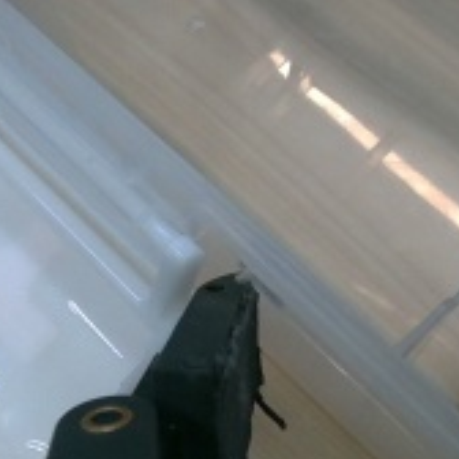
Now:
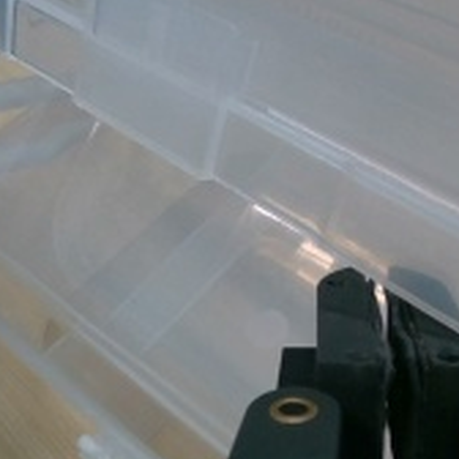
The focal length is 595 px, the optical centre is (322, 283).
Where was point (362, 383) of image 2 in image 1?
on the gripper
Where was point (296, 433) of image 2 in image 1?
on the gripper
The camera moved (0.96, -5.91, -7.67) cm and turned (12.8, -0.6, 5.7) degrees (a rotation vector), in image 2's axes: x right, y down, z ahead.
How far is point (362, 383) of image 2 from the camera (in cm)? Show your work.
In image 1: it moves with the camera, so can't triangulate
Depth: about 8.8 cm
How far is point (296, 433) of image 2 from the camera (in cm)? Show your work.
In image 1: it moves with the camera, so can't triangulate
Depth: about 7.5 cm
